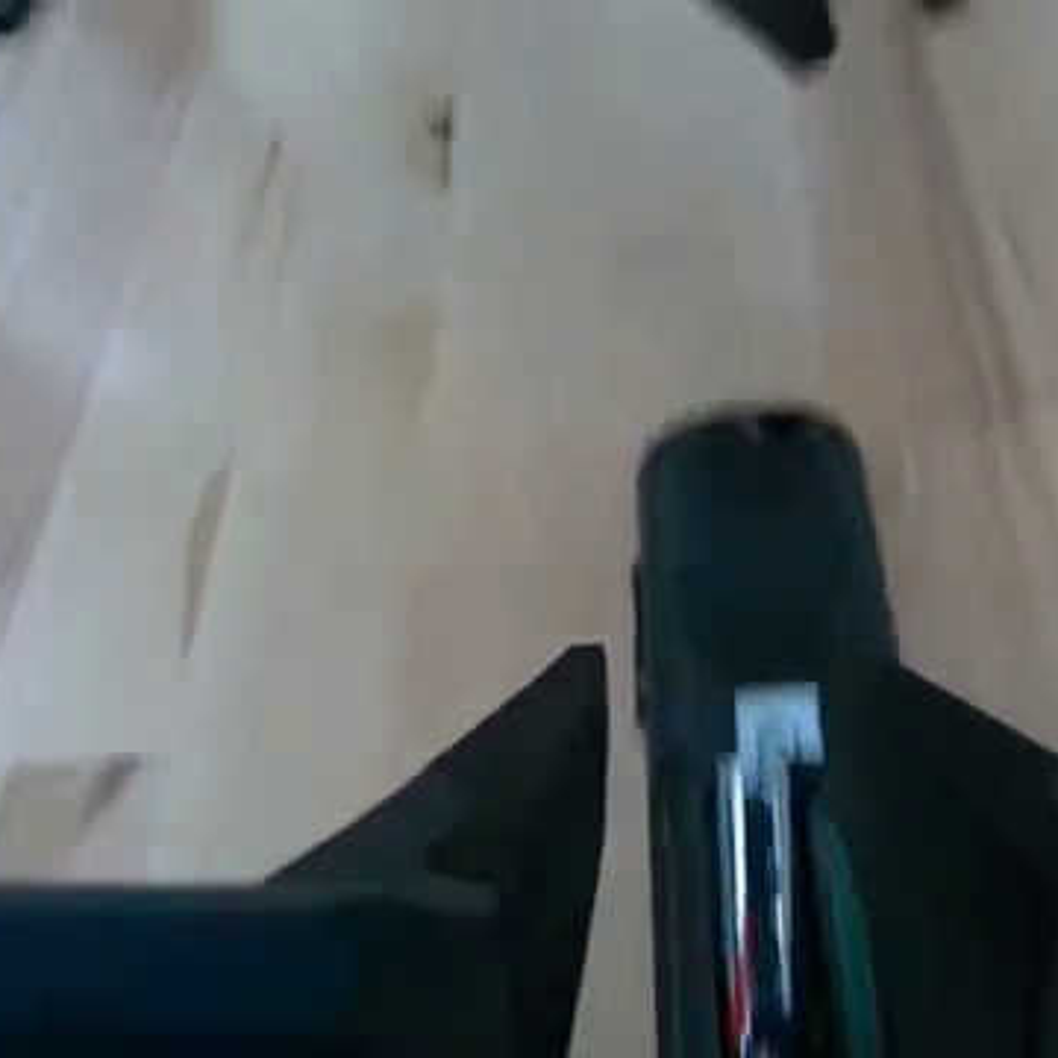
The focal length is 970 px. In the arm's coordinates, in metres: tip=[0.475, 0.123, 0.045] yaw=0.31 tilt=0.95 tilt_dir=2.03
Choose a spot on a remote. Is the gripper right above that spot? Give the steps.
Remote: at (762, 636)
Spot straight below the gripper: (753, 768)
Gap right in the picture ≈ 0.002 m
Gap up in the picture ≈ 0.020 m
Picture right, in the arm's axes = (cos(yaw), sin(yaw)) = (cos(0.31), sin(0.31)) = (0.952, 0.305)
Picture up, in the arm's axes = (-sin(yaw), cos(yaw)) = (-0.305, 0.952)
Move = gap right × picture right + gap up × picture up = 0.002 × (0.952, 0.305) + 0.020 × (-0.305, 0.952) = (-0.004, 0.020) m
New position = tip + move = (0.475, 0.123) + (-0.004, 0.020) = (0.471, 0.143) m
Distance to move = √((-0.004)² + 0.020²) = 0.02040 m
Lined up (within 0.02 m)? 0.02040 ≥ 0.02, so no
